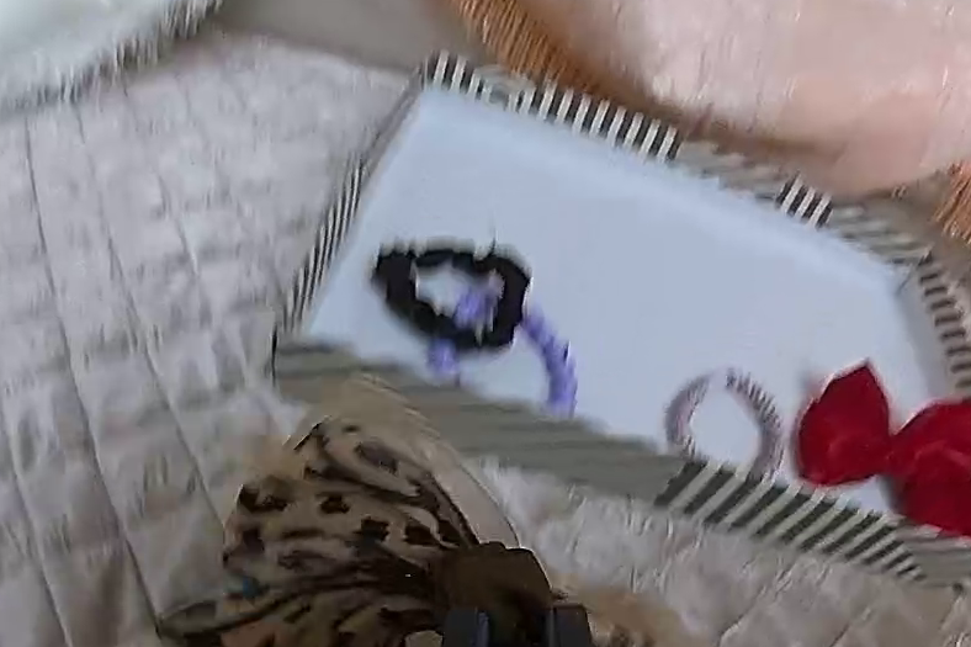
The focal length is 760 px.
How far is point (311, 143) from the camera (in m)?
0.370
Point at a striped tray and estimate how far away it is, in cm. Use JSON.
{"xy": [781, 510], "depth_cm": 27.2}
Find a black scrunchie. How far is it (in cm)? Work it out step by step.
Location: (398, 265)
Edge pixels: (382, 294), (524, 302)
Size in the image = √((524 - 382)² + (302 - 294)²) = 142 px
True size ≈ 5.7 cm
Depth = focal length × true size / size in the image = 760 × 5.7 / 142 = 30.5 cm
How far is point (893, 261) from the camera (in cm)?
43.1
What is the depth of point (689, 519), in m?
0.287
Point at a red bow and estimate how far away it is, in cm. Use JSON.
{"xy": [843, 438], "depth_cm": 31.7}
